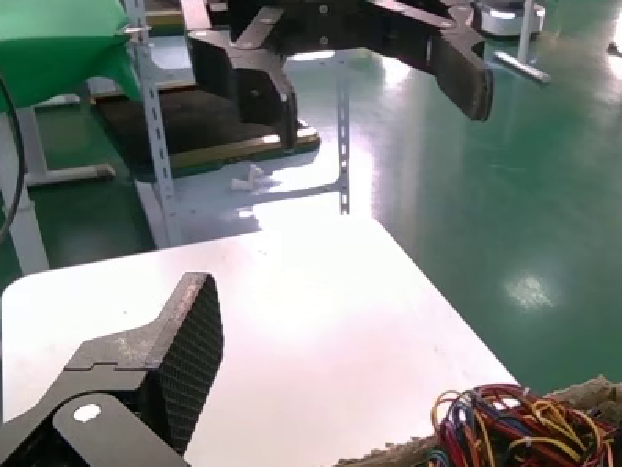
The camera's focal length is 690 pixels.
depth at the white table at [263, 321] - 93 centimeters
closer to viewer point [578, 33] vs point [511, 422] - point [511, 422]
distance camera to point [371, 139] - 292 centimeters
